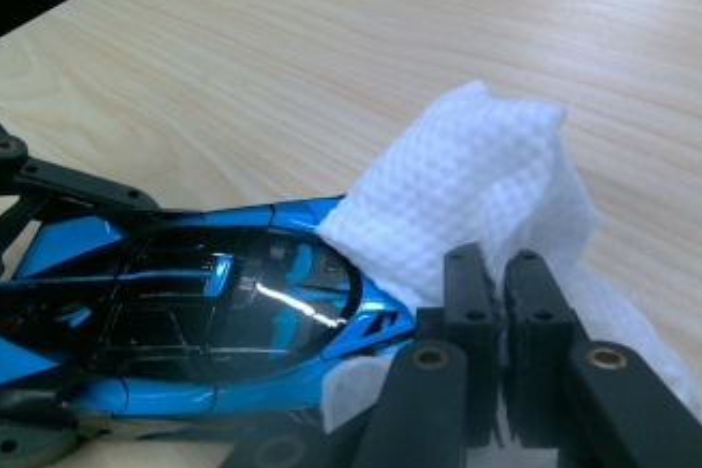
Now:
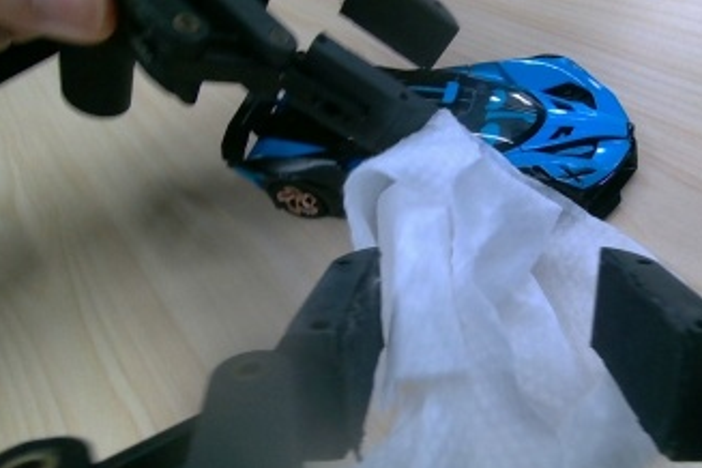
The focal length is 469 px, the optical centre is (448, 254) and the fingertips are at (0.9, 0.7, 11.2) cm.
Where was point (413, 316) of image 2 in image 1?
out of view
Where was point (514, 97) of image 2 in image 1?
[320, 265]
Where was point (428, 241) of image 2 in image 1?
out of view
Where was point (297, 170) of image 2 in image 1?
[3, 407]
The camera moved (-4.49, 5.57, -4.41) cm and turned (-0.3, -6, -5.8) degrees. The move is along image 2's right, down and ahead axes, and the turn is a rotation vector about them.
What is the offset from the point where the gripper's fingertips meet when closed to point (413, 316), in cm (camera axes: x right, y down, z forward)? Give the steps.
In image 1: out of view, so can't triangulate
Depth by eye ≈ 9.7 cm
Right of the camera = (x - centre x) × depth / focal length = (413 - 448) × 9.7 / 469 = -0.7 cm
Down from the camera = (y - centre y) × depth / focal length = (316 - 254) × 9.7 / 469 = 1.3 cm
Offset = (right, down, depth) - fingertips = (-0.7, 1.3, 9.7) - (0.9, 0.7, 11.2) = (-1.6, 0.6, -1.5) cm
Would the fingertips close on that exact spot? yes
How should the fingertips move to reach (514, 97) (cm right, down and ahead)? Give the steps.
In image 1: (320, 265)
Lens distortion: small
Corrected for the turn = (320, 265) rotated by (0.3, 6, 5.8) degrees = (371, 252)
Parallax in y = 252 - 97 = 155 px
Pixels from centre = 252 - 254 = -2 px
Depth = (focal length × move down - pixels from centre × move ahead) / parallax = (469 × 5.57 - (-2) × (-4.41)) / 155 = (2612.33 - 8.82) / 155 = 2603.51 / 155 = 16.8 cm
Right of the camera = (x - centre x) × depth / focal length = (514 - 448) × 16.8 / 469 = 2.4 cm
Down from the camera = (y - centre y) × depth / focal length = (97 - 254) × 16.8 / 469 = -5.6 cm
Offset = (right, down, depth) - fingertips = (2.4, -5.6, 16.8) - (0.9, 0.7, 11.2) = (1.5, -6.3, 5.6) cm
Would the fingertips close on that exact spot? no
